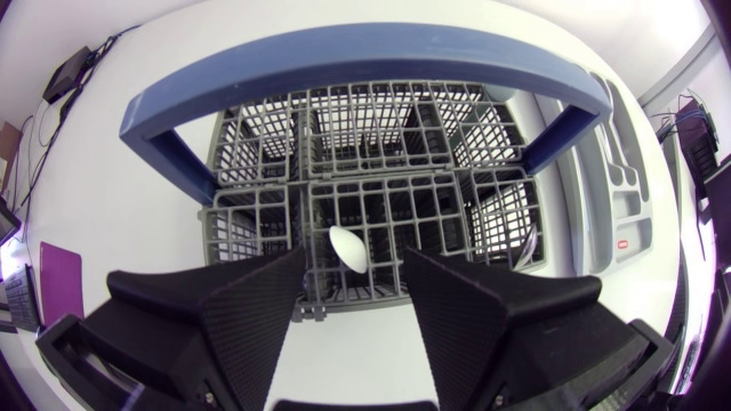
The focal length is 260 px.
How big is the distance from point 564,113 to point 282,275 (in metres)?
0.155

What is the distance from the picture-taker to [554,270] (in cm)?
24.4

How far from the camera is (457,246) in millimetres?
143

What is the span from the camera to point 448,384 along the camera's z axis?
0.060 metres

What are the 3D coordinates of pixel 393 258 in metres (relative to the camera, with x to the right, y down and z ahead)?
(0.021, 0.039, 0.134)

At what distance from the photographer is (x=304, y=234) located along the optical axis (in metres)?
0.140

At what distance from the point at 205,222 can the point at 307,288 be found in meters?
0.072

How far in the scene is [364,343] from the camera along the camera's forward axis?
22.2 centimetres

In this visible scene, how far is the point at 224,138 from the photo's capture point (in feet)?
0.515

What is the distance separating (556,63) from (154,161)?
15.4 centimetres

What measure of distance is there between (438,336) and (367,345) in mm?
184

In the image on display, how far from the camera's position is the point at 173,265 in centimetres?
23.6

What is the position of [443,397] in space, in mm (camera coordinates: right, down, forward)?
(30, 71, 61)

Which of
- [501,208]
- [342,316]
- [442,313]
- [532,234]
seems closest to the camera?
[442,313]

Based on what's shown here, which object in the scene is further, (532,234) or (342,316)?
(342,316)

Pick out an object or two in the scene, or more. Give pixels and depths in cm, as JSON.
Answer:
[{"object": "spoon", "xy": [347, 247], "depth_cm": 12.8}]

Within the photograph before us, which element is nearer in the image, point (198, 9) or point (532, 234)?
point (532, 234)

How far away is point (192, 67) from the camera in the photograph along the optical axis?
2.29 inches
